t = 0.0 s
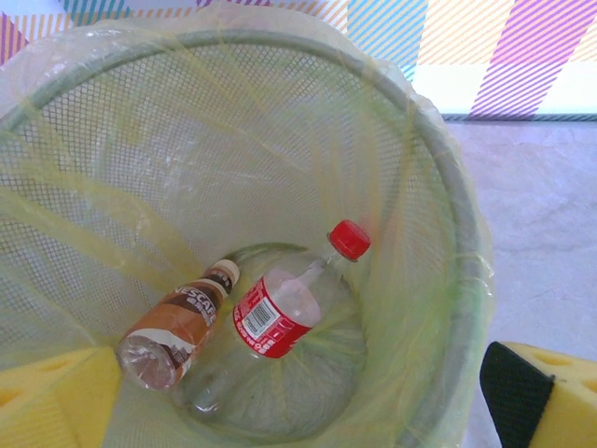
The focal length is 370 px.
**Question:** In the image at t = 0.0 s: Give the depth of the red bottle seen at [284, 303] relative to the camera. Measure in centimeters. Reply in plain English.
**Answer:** 28.8 cm, roughly.

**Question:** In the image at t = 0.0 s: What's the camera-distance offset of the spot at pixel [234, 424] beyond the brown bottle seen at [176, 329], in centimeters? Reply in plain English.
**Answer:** 5.8 cm more distance.

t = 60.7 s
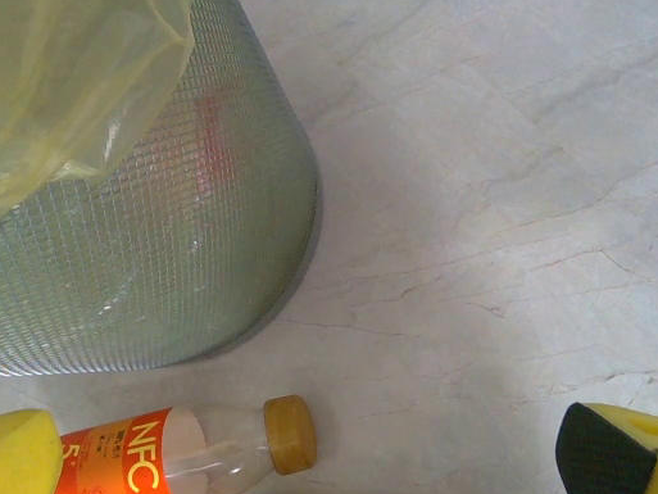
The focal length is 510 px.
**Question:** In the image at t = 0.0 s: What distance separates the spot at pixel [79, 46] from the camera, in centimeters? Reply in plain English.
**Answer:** Estimated at 21.3 cm.

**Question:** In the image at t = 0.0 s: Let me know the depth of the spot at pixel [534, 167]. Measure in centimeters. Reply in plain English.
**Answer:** Looks like 46.6 cm.

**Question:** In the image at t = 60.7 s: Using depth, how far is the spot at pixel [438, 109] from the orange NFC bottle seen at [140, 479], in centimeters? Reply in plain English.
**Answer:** Around 28.1 cm.

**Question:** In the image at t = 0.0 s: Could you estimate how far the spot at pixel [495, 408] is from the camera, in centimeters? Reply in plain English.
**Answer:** Around 8.8 cm.

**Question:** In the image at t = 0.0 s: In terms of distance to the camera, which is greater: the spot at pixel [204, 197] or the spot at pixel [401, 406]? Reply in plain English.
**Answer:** The spot at pixel [204, 197] lies farther out.

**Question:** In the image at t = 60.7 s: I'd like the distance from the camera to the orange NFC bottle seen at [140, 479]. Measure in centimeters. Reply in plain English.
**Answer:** Maybe 25.7 cm.

